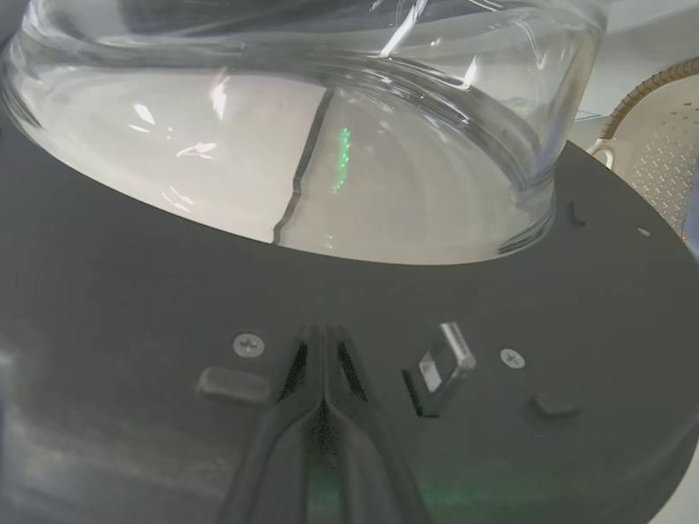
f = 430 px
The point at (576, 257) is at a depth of 18 cm.
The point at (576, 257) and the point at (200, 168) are 14 cm apart.
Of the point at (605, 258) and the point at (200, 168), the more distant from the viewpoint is the point at (605, 258).
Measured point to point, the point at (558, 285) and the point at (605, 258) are 4 cm apart.
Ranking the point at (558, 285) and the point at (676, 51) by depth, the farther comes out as the point at (676, 51).
